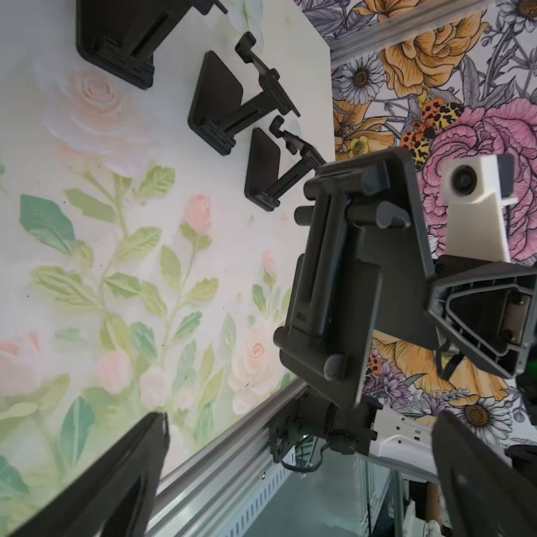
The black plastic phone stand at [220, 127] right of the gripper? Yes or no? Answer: No.
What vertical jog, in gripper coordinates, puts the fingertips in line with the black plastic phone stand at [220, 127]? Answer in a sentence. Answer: The up/down move of the end effector in its own frame that lines it up with the black plastic phone stand at [220, 127] is 2.2 in up.
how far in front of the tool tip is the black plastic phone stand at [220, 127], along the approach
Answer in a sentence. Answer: Depth-wise, along the approach, the black plastic phone stand at [220, 127] lies in front of the fingers by 14.1 in.
